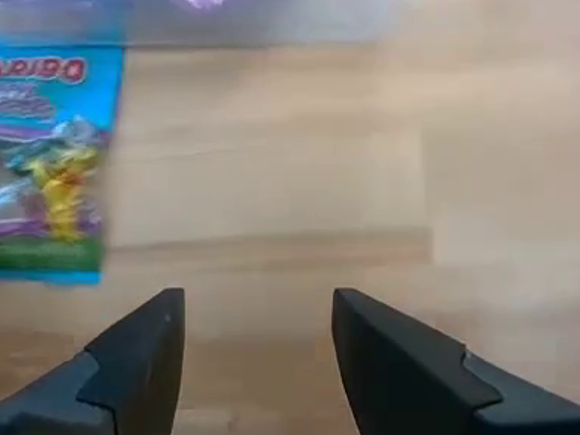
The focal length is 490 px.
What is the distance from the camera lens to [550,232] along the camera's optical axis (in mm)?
160

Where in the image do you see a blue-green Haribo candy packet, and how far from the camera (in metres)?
(8,155), 0.160 metres

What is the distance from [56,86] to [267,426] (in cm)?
13.6

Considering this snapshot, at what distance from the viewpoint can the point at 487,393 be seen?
0.215ft

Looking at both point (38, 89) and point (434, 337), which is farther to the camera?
point (38, 89)

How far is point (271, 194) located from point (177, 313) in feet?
0.25

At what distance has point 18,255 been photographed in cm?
15.6

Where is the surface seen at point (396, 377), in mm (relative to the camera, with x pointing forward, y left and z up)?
(79, -17, -25)

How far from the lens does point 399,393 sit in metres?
0.08

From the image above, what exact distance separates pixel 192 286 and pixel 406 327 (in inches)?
3.44

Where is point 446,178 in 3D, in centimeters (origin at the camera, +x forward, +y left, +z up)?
(16.2, -4.8, 1.2)

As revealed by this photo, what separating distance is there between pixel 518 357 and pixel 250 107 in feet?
0.37

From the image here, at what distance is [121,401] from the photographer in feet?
0.19

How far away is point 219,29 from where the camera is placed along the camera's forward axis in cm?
16.9

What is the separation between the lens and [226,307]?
0.514 feet

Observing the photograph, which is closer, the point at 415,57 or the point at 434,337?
the point at 434,337

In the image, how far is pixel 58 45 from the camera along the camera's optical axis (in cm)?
16.8
